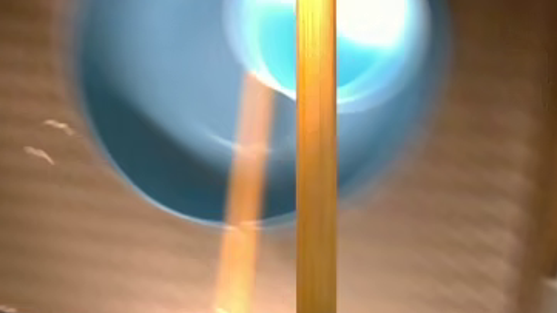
Is point 198,40 farther from the camera than point 408,117, or is it the other way around? Format: JSON -> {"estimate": "point 198,40"}
how far away is point 213,302 from the camera in this shot
Answer in metres. Format: JSON -> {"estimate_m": 0.319}
What distance separates point 423,310 from the camera (metres)? Format: JSON -> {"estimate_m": 0.294}
How far is point 198,40 to point 423,310 (metres)? Format: JSON -> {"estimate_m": 0.217}
What depth would a depth sensor at the camera report for point 122,289 (metres)? Format: JSON -> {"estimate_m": 0.331}
Give the depth of point 127,17 relative to the camera. Answer in metres. Format: JSON -> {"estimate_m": 0.304}
How far back from the lens is point 19,198 (metres)? Format: JSON -> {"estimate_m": 0.347}
Tell me the distance between point 408,117 and point 122,289. Answer in metres. Format: JSON -> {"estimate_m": 0.214}
